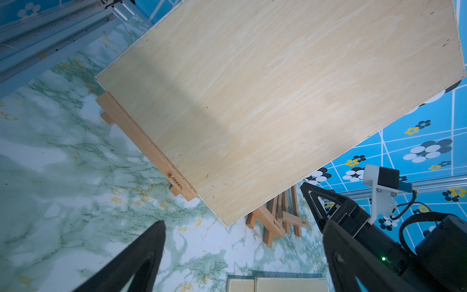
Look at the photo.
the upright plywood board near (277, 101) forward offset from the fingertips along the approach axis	171 mm
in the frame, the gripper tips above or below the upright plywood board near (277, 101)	below
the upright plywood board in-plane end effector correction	right: 53 mm and up: 24 mm
